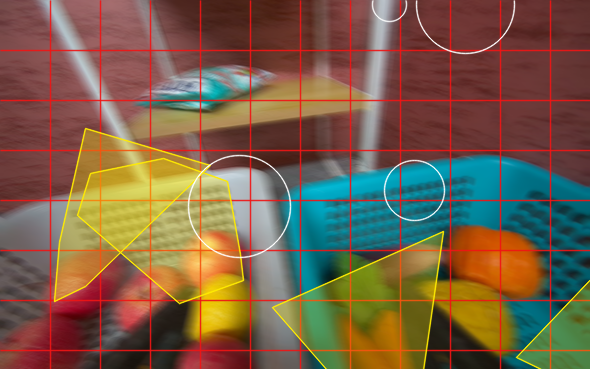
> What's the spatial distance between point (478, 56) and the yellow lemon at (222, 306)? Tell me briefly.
Point (478, 56) and the yellow lemon at (222, 306) sit about 37.6 centimetres from each other.
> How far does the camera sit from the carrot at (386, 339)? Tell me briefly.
Relative to the camera, the carrot at (386, 339) sits at a depth of 16.4 centimetres.
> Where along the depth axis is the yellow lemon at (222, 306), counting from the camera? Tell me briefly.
The yellow lemon at (222, 306) has a depth from the camera of 16.6 centimetres.
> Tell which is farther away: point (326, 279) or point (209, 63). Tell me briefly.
As for point (326, 279) and point (209, 63), the farther away is point (209, 63).
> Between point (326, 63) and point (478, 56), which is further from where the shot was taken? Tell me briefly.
Between point (478, 56) and point (326, 63), the object deeper in the scene is point (326, 63).
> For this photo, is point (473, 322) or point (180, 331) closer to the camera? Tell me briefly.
Out of point (473, 322) and point (180, 331), closest to the camera is point (180, 331).
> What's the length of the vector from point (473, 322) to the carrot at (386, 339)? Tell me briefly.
From point (473, 322) to the carrot at (386, 339) it is 6.4 centimetres.
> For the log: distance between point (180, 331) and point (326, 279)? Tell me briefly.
In the real scene, point (180, 331) and point (326, 279) are separated by 16.9 centimetres, point to point.
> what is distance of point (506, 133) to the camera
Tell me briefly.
Seen from the camera, point (506, 133) lies at a depth of 23.5 centimetres.
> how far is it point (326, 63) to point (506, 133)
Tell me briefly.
In the real scene, point (326, 63) and point (506, 133) are separated by 30.3 centimetres, point to point.
